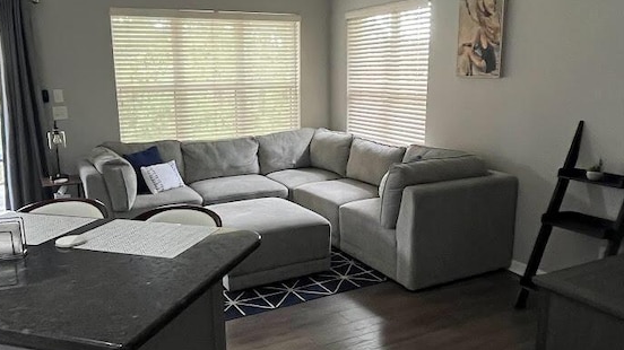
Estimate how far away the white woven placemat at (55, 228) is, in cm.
203.3
